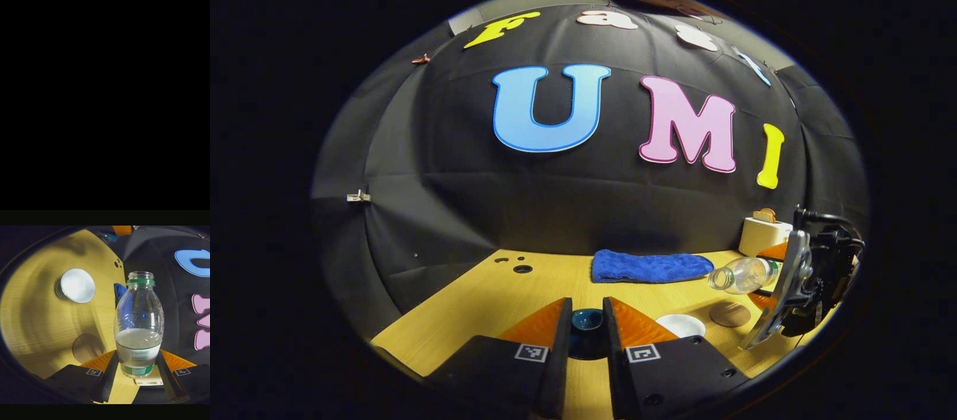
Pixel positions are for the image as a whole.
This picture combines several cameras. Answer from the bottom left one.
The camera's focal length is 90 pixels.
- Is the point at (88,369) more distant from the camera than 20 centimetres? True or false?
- false
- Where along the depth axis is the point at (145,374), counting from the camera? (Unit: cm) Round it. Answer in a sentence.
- The point at (145,374) lies at roughly 10 centimetres from the camera.
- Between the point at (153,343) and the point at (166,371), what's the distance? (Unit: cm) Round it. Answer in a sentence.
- The direct distance between the point at (153,343) and the point at (166,371) works out to 4 centimetres.
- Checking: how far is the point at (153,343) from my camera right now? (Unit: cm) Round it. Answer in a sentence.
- The distance between the lens and the point at (153,343) is 9 centimetres.
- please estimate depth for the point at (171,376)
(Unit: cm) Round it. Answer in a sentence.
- In this image, the depth of the point at (171,376) is roughly 4 centimetres.
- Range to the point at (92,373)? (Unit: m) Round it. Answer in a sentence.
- Seen from the camera, the point at (92,373) lies at a depth of 0.07 metres.
